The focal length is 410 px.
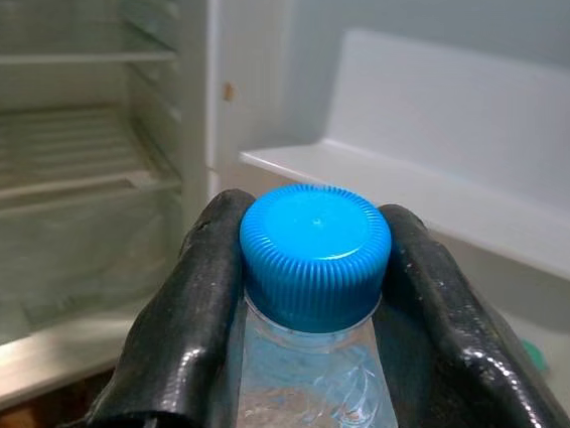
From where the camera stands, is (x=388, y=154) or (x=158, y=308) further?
(x=388, y=154)

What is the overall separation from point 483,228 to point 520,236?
2.1 centimetres

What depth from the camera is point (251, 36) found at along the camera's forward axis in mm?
299

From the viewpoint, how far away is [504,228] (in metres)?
0.255

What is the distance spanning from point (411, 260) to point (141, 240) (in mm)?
554

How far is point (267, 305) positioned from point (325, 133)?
0.906ft

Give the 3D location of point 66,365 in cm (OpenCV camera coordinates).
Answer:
(-29.4, 20.4, 53.5)

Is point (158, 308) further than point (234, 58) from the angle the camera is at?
No

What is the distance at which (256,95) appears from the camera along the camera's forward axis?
0.324m

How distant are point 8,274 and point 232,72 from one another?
419 mm

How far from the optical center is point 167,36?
457 mm

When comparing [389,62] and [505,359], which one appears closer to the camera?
[505,359]

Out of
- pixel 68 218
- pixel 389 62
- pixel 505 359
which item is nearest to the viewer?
pixel 505 359

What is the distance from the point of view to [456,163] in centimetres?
29.4

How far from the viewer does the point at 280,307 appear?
2.96 inches

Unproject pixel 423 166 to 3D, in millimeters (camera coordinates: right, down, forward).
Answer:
(106, -36, 306)

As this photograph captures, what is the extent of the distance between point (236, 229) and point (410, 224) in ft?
0.117

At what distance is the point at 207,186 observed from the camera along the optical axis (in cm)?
34.0

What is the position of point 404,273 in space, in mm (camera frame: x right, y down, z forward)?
(21, 11, 71)

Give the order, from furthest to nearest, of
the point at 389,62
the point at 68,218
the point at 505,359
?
the point at 68,218 > the point at 389,62 > the point at 505,359

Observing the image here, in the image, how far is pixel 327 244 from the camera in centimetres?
7.4

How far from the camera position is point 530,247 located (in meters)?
0.242

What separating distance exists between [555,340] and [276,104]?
28.0 cm
